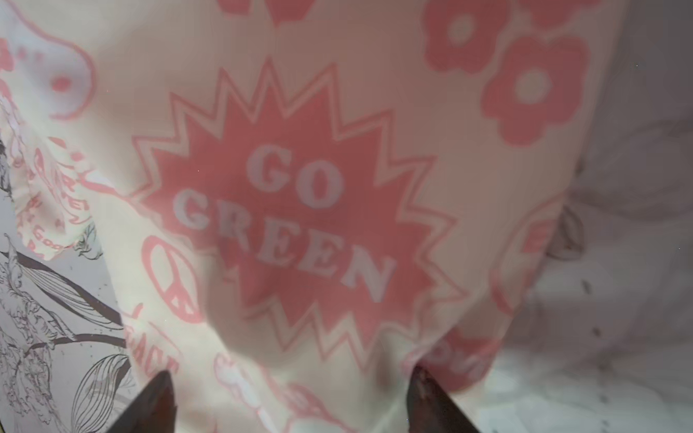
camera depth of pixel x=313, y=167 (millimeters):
81
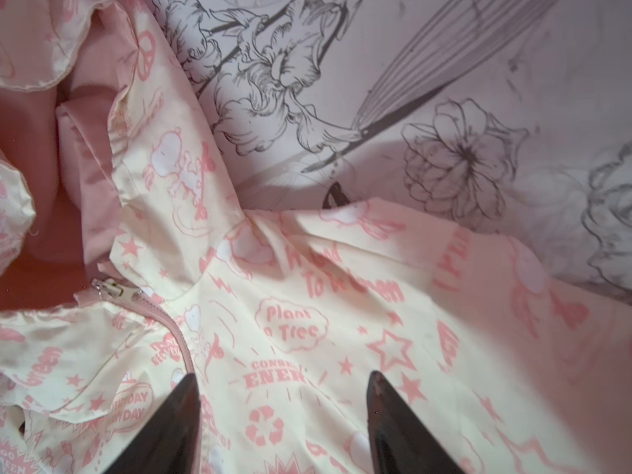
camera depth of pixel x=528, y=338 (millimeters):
124
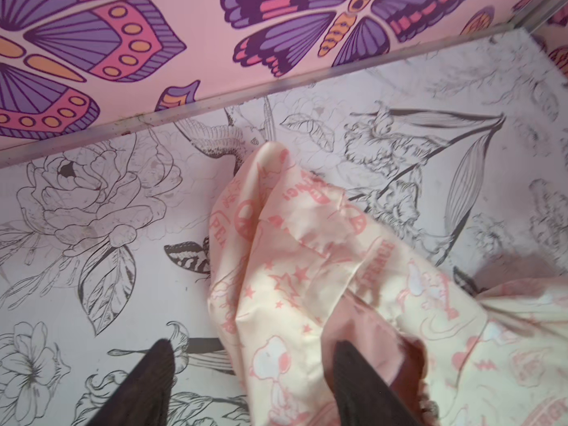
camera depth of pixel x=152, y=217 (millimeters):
241
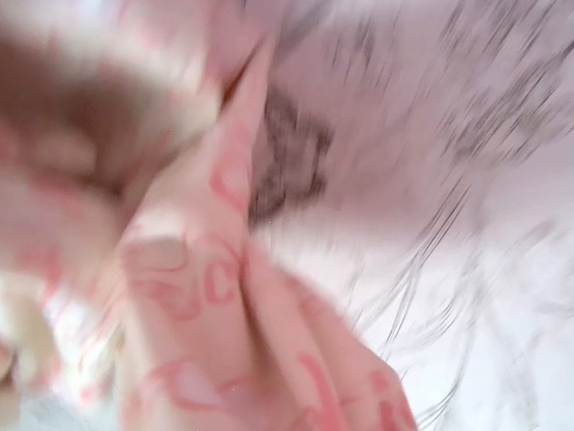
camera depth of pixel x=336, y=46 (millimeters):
275
